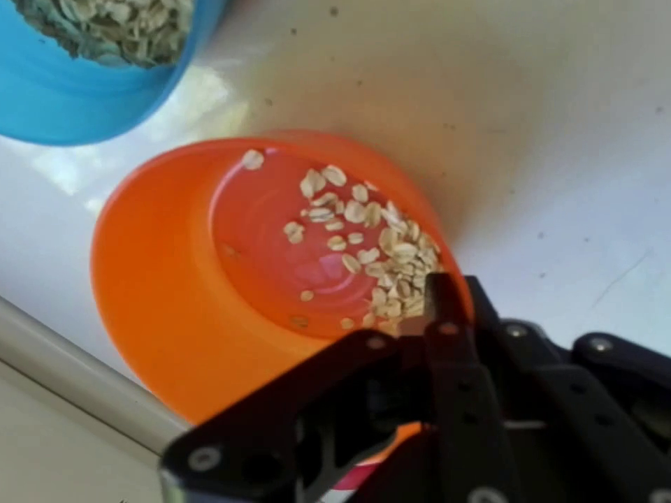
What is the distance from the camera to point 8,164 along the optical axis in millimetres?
221

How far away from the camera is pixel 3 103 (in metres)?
0.17

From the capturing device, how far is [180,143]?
19.1 cm

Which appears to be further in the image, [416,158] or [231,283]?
[231,283]

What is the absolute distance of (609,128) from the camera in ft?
0.50

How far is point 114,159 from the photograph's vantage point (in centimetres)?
20.4

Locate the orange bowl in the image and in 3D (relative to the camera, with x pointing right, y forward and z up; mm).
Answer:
(146, 279), at (-64, 178, -9)

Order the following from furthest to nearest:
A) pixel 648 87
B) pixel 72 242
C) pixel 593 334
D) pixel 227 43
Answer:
pixel 72 242 → pixel 227 43 → pixel 648 87 → pixel 593 334

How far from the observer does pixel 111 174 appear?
208 millimetres

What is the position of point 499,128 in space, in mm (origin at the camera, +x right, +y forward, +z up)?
(51, 159, 38)

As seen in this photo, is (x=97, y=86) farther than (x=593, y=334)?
Yes

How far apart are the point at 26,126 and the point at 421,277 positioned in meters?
0.14

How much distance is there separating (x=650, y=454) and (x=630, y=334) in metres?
0.13

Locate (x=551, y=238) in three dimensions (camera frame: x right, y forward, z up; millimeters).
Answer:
(75, 174, 4)

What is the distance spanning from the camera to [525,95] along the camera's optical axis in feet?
0.50

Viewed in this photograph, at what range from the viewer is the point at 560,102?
0.15 metres

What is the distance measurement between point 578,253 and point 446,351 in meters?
0.09
